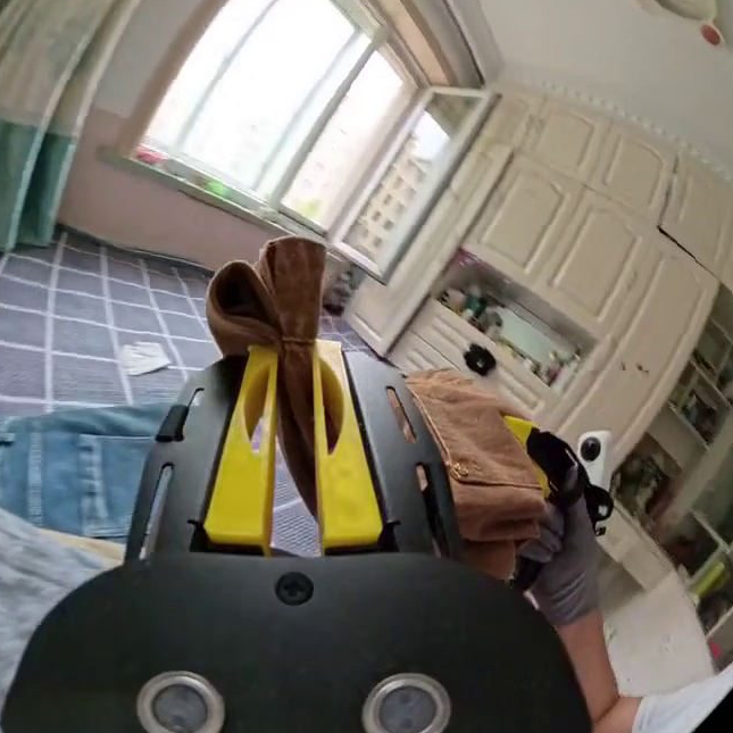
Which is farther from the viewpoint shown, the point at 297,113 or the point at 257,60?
the point at 297,113

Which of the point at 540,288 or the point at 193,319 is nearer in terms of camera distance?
the point at 193,319

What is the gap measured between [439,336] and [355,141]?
7.621ft

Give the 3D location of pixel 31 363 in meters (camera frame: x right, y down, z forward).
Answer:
(-1.176, 0.013, 0.721)

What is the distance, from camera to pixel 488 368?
3.02m

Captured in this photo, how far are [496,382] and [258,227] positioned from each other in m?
2.64

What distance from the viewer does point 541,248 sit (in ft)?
9.39

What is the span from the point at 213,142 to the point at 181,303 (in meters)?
1.49

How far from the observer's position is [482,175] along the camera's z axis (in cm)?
299.8

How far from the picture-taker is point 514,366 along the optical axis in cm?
299.8

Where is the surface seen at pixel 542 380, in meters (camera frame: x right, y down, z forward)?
(1.699, 0.147, 2.892)

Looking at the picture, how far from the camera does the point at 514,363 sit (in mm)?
3000

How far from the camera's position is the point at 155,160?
1.60 meters

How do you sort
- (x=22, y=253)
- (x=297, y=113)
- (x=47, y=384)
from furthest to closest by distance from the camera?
(x=297, y=113), (x=22, y=253), (x=47, y=384)

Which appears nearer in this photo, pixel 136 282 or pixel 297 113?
pixel 136 282

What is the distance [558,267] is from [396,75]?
8.866 ft

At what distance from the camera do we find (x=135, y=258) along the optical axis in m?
1.83

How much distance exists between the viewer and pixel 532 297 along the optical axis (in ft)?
9.82

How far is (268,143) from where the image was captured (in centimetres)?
240.2

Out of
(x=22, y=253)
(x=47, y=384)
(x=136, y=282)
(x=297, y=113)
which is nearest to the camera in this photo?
(x=47, y=384)

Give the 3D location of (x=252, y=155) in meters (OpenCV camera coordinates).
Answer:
(-0.957, -1.924, 2.383)

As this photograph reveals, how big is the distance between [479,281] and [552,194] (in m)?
1.24

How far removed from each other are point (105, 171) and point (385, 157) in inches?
114.96
